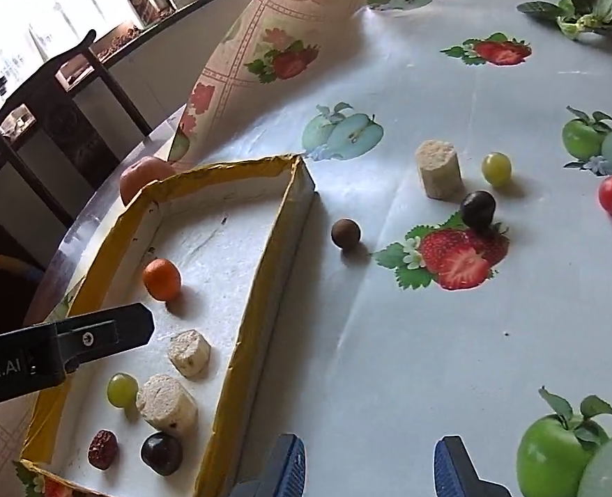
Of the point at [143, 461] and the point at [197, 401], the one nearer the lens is the point at [143, 461].
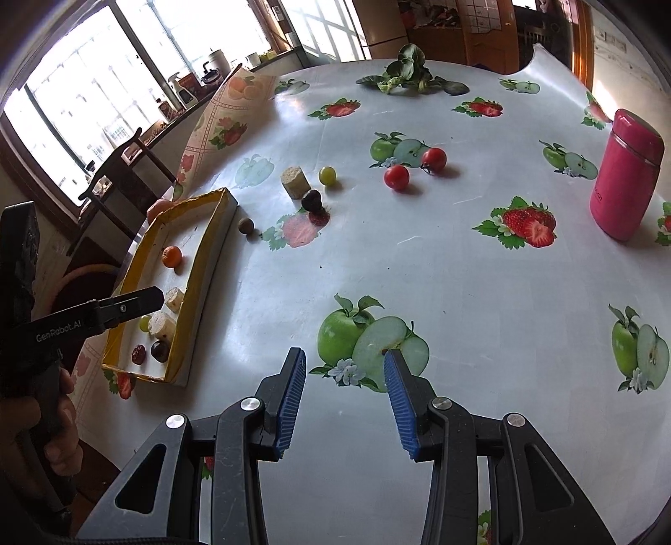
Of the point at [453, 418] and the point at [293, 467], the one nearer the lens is the point at [453, 418].
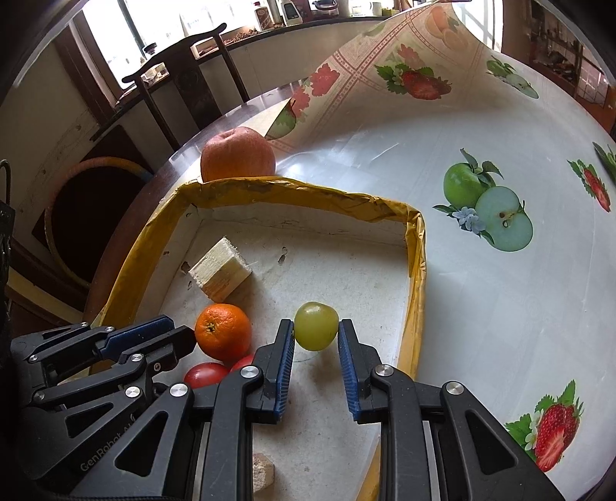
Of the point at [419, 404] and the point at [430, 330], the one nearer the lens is the point at [419, 404].
